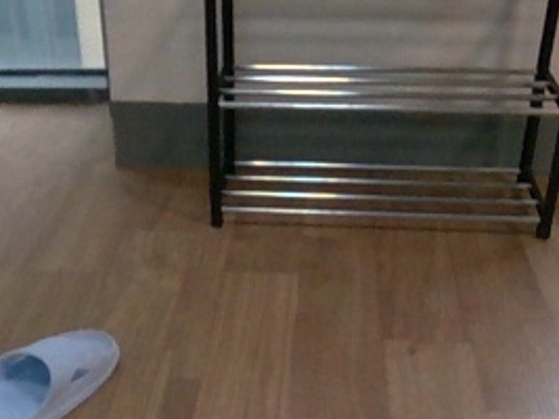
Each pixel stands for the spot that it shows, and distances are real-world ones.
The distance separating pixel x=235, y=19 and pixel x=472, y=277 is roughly 58.9 cm.
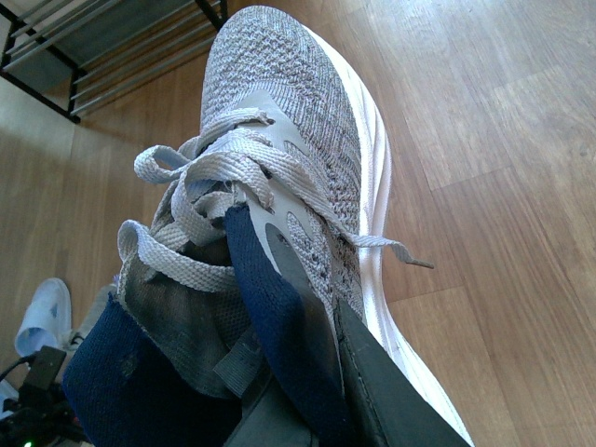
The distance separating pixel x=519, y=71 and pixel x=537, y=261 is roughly 29.7 cm.
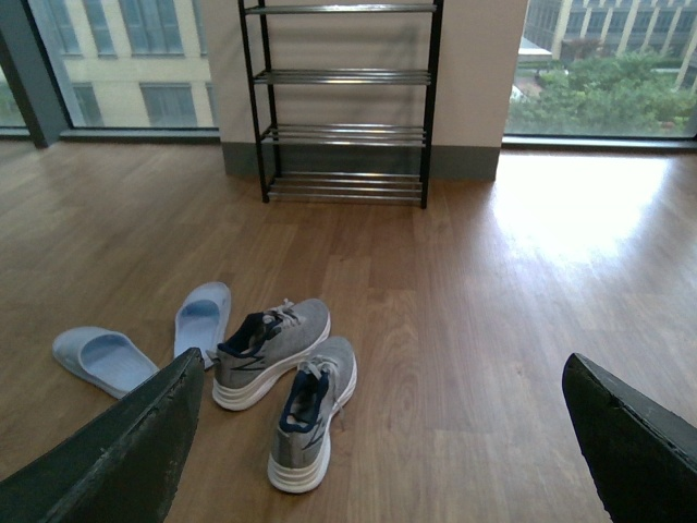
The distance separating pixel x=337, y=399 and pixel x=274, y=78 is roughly 102.1 cm.
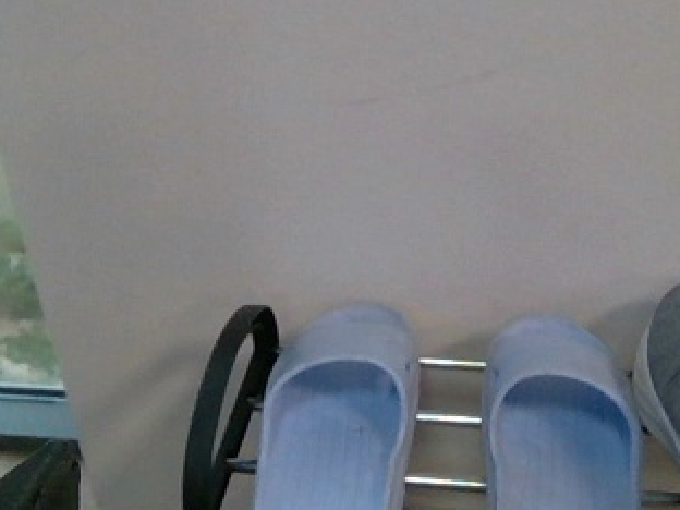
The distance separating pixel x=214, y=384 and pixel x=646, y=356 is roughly 27.6 cm.
